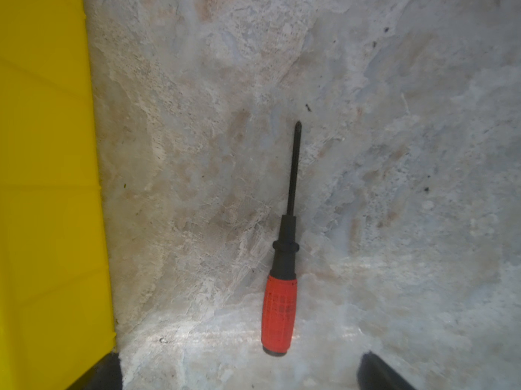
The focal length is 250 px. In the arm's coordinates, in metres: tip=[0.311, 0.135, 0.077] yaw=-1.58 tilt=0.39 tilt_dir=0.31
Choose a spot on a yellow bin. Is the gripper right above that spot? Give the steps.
Yellow bin: at (6, 309)
Spot straight below the gripper: (253, 299)
Error right in the picture ≈ -0.089 m
Error up in the picture ≈ 0.020 m (as if seen from straight overhead; perspective puts the point's pixel below the landing spot)
Picture right, in the arm's axes = (cos(yaw), sin(yaw)) = (cos(-1.58), sin(-1.58)) = (-0.009, -1.000)
Picture up, in the arm's axes = (-sin(yaw), cos(yaw)) = (1.000, -0.009)
Move = error right · picture right + error up · picture up = -0.089 · (-0.009, -1.000) + 0.020 · (1.000, -0.009) = (0.021, 0.089) m
Goal = tip + move = (0.311, 0.135) + (0.021, 0.089) = (0.332, 0.224) m
Distance to move = √(0.021² + 0.089²) = 0.091 m
Lined up (within 0.02 m)? 0.091 ≥ 0.02, so no
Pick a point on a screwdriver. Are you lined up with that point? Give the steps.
Screwdriver: at (280, 290)
Spot straight below the gripper: (253, 299)
Error right in the picture ≈ 0.016 m
Error up in the picture ≈ 0.012 m
Picture right, in the arm's axes = (cos(yaw), sin(yaw)) = (cos(-1.58), sin(-1.58)) = (-0.009, -1.000)
Picture up, in the arm's axes = (-sin(yaw), cos(yaw)) = (1.000, -0.009)
Move = error right · picture right + error up · picture up = 0.016 · (-0.009, -1.000) + 0.012 · (1.000, -0.009) = (0.012, -0.016) m
Goal = tip + move = (0.311, 0.135) + (0.012, -0.016) = (0.323, 0.119) m
Distance to move = √(0.012² + (-0.016)²) = 0.02000 m
Lined up (within 0.02 m)? 0.02000 ≥ 0.02, so no
